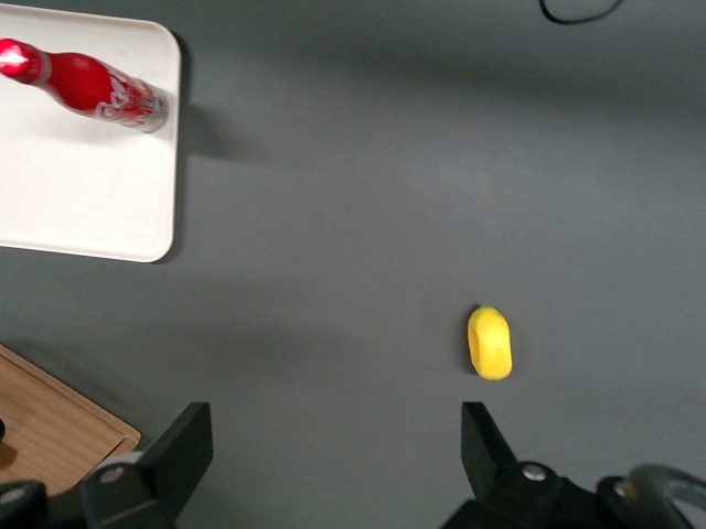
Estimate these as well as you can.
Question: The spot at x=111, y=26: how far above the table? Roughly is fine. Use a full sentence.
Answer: Measured up from the table, the spot at x=111, y=26 is at 0 millimetres.

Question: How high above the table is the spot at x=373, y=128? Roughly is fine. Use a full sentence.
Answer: Measured up from the table, the spot at x=373, y=128 is at 0 millimetres.

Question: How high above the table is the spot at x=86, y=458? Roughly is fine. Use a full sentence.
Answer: Relative to the table, the height of the spot at x=86, y=458 is 80 millimetres.

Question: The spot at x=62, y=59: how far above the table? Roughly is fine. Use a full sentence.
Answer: The spot at x=62, y=59 is 141 millimetres above the table.

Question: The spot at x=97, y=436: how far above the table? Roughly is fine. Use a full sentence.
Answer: Measured up from the table, the spot at x=97, y=436 is at 44 millimetres.

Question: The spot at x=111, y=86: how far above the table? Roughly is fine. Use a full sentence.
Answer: Relative to the table, the height of the spot at x=111, y=86 is 105 millimetres.

